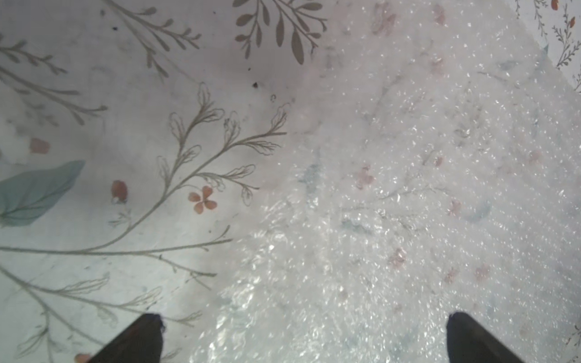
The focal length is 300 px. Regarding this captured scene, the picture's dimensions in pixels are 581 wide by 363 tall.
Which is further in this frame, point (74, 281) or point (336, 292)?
point (336, 292)

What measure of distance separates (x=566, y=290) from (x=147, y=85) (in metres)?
0.367

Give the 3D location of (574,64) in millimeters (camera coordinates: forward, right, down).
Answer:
(197, 208, -80)

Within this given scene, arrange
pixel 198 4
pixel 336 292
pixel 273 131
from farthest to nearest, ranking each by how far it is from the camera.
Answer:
1. pixel 336 292
2. pixel 273 131
3. pixel 198 4

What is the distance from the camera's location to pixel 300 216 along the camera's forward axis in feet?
0.507

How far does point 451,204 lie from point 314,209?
0.097m

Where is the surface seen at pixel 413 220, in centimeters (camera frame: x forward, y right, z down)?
(18.0, 7.5, 2.2)

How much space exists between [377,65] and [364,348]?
6.28 inches

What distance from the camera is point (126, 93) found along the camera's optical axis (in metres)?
0.117

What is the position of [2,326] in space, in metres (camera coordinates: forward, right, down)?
(0.125, -0.106, 0.050)

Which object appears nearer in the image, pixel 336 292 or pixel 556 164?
pixel 336 292

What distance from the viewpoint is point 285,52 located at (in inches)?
5.17

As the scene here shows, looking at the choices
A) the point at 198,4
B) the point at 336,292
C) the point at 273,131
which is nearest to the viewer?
the point at 198,4

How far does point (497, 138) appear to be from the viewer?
188 millimetres

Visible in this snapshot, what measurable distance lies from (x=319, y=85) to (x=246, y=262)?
8.7cm

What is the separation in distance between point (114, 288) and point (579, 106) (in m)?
0.319

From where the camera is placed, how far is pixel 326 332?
0.584ft

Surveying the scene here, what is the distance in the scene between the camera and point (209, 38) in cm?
12.1

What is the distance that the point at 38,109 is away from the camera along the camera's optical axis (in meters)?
0.110

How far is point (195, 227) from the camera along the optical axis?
139 mm

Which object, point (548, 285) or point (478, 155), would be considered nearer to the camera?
point (478, 155)

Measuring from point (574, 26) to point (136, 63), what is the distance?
0.274m

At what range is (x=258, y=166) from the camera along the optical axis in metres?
0.141
